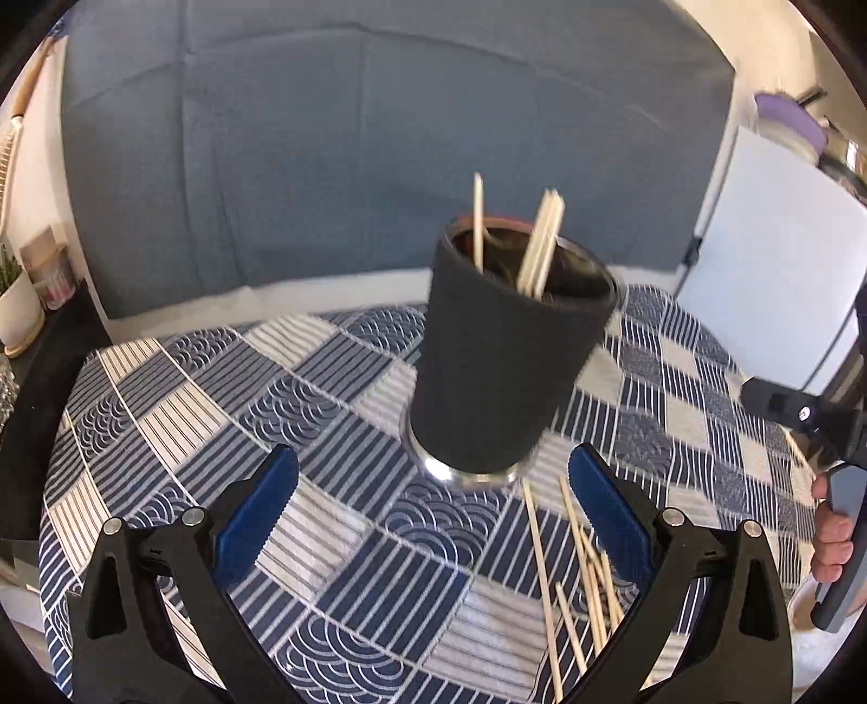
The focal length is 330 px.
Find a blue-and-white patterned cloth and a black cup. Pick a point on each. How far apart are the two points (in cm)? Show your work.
Blue-and-white patterned cloth: pixel (389, 585), depth ≈ 17.2 cm
Black cup: pixel (504, 355), depth ≈ 15.6 cm
Offset in the image plane ≈ 15.7 cm
Depth offset = 17.2 − 15.6 = 1.6 cm
Total distance = √(offset in the image plane² + depth offset²) = √(15.7² + 1.6²) = 15.8 cm
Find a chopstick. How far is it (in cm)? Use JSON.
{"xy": [528, 495], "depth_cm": 23.2}
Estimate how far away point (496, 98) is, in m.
0.306
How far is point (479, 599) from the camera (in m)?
0.170
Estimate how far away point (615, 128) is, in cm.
36.9
